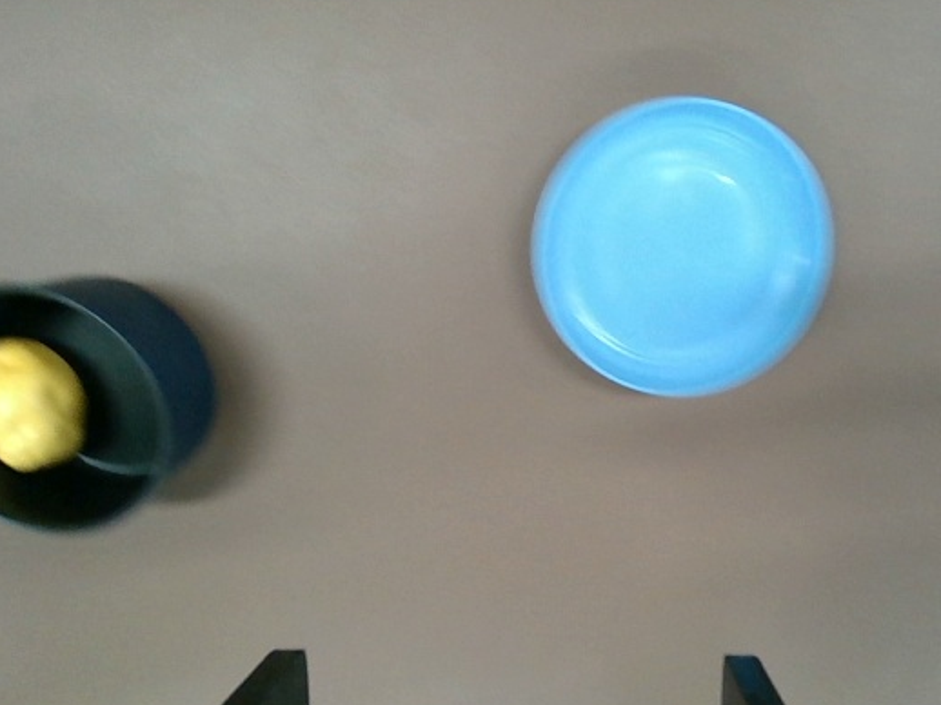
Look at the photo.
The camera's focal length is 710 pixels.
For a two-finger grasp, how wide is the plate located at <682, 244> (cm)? 20.4 centimeters
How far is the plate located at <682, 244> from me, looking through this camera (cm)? 49.5 centimeters
